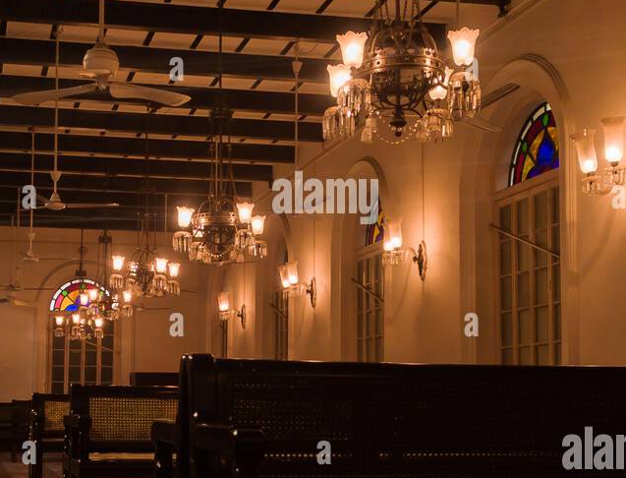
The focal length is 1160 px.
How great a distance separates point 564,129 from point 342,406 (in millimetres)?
7065

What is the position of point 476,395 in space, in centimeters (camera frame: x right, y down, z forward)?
(39, 37, 275)

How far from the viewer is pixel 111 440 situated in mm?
6351

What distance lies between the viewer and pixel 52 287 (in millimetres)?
23647

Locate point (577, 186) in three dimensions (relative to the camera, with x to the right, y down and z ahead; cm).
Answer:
(209, -42, 916)

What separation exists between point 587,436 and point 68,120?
1360 cm

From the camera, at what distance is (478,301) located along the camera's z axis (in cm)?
1096

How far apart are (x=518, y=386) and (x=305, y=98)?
12.5 m

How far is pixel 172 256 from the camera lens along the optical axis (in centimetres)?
2430

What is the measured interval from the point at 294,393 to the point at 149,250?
11062mm

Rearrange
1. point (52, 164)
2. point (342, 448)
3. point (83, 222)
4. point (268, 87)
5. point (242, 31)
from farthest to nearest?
point (83, 222)
point (52, 164)
point (268, 87)
point (242, 31)
point (342, 448)

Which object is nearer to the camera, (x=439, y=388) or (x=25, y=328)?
(x=439, y=388)

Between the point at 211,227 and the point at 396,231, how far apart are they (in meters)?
3.91

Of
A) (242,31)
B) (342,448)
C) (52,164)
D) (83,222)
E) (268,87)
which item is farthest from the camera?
(83,222)

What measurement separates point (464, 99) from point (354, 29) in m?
5.76

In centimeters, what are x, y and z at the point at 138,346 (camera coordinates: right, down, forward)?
(-356, 219, 2367)

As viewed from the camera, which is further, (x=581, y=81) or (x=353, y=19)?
(x=353, y=19)

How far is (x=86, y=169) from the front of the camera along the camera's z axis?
18.9 m

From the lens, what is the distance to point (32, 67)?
44.3ft

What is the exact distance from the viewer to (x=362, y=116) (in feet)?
20.3

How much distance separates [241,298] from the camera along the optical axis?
20.6m

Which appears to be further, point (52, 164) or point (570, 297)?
point (52, 164)

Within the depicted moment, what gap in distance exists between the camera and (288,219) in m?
17.6
